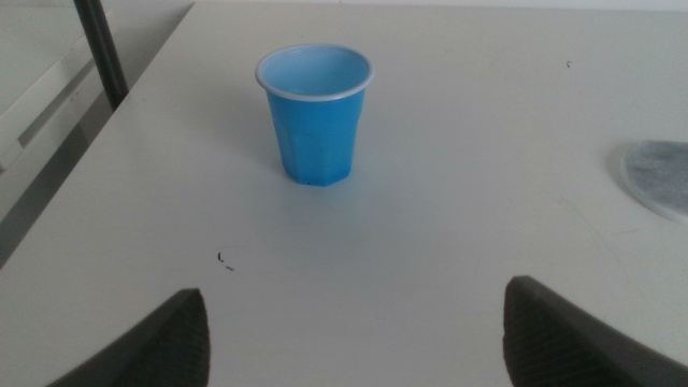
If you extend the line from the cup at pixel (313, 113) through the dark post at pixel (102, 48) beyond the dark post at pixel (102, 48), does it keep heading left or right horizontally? left
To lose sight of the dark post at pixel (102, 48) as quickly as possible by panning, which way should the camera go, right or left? right
